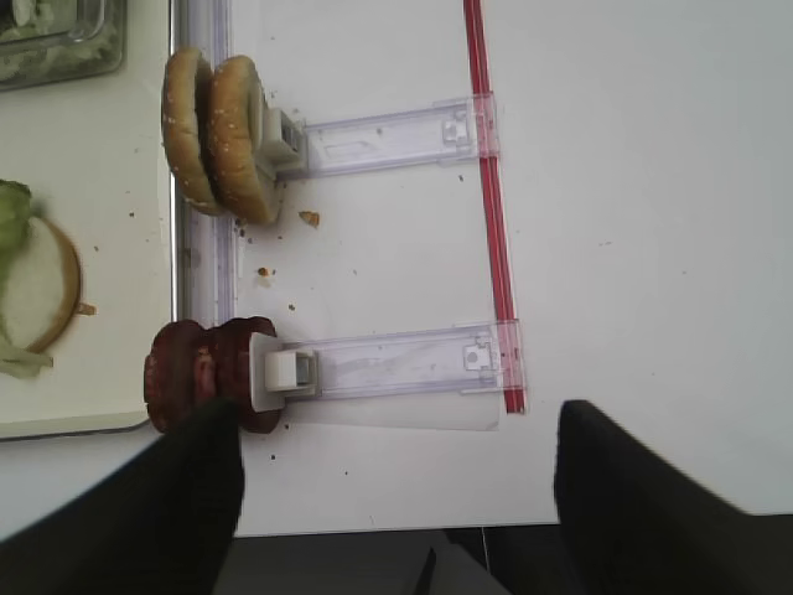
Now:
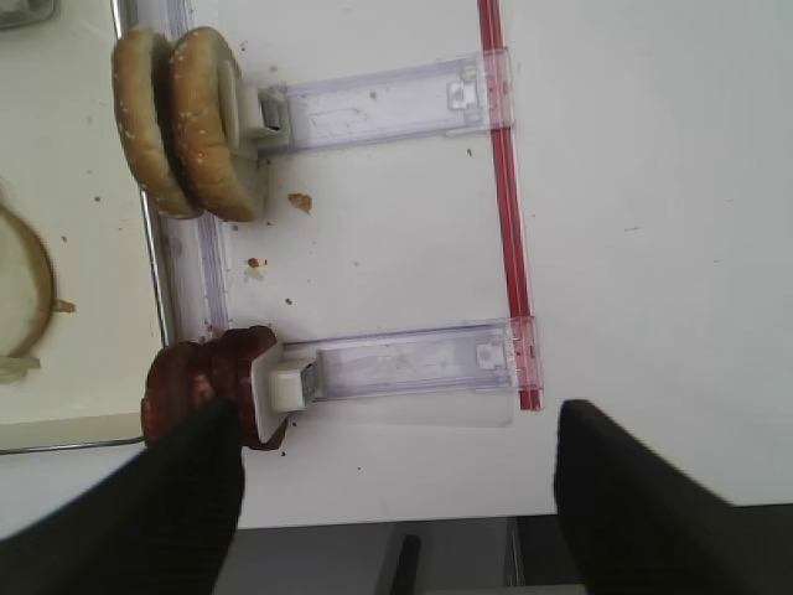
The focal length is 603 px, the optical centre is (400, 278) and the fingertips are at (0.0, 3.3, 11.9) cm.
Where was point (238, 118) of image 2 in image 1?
[262, 131]
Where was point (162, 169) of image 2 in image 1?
[194, 151]
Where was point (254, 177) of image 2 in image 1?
[271, 193]
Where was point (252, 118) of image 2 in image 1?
[274, 132]
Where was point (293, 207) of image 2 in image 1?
[303, 223]
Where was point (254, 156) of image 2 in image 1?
[273, 176]
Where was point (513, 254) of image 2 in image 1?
[499, 265]
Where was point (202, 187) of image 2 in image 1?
[225, 175]
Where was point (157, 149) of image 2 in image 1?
[193, 133]
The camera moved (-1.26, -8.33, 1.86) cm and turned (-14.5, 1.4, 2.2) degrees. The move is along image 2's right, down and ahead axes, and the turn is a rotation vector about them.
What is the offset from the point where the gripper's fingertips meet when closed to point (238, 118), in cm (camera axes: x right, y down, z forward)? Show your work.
Same point in image 1: (262, 131)
Lens distortion: small
Corrected for the turn = (262, 131) rotated by (14.5, -1.4, -2.2) degrees = (222, -40)
Disparity in y = -40 - 118 = -158 px
Pixels from centre = -40 - 278 = -318 px
Depth = (focal length * move down - pixels from centre * move ahead) / disparity = (603 * (-8.33) - (-318) * 1.86) / (-158) = (-5022.99 - (-591.48)) / (-158) = -4431.51 / (-158) = 28.0 cm
Right of the camera = (x - centre x) * depth / focal length = (238 - 400) * 28.0 / 603 = -7.5 cm
Down from the camera = (y - centre y) * depth / focal length = (118 - 278) * 28.0 / 603 = -7.4 cm
From the fingertips = (right, down, depth) - fingertips = (-7.5, -7.4, 28.0) - (0.0, 3.3, 11.9) = (-7.5, -10.7, 16.1) cm
Would closing now pinch that exact spot? no
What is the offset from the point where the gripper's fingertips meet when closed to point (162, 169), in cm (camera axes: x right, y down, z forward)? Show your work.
Same point in image 1: (194, 151)
Lens distortion: small
Corrected for the turn = (194, 151) rotated by (14.5, -1.4, -2.2) degrees = (149, -14)
Disparity in y = -14 - 169 = -183 px
Pixels from centre = -14 - 278 = -292 px
Depth = (focal length * move down - pixels from centre * move ahead) / disparity = (603 * (-8.33) - (-292) * 1.86) / (-183) = (-5022.99 - (-543.12)) / (-183) = -4479.87 / (-183) = 24.5 cm
Right of the camera = (x - centre x) * depth / focal length = (162 - 400) * 24.5 / 603 = -9.7 cm
Down from the camera = (y - centre y) * depth / focal length = (169 - 278) * 24.5 / 603 = -4.4 cm
From the fingertips = (right, down, depth) - fingertips = (-9.7, -4.4, 24.5) - (0.0, 3.3, 11.9) = (-9.7, -7.7, 12.6) cm
Would closing now pinch that exact spot? no
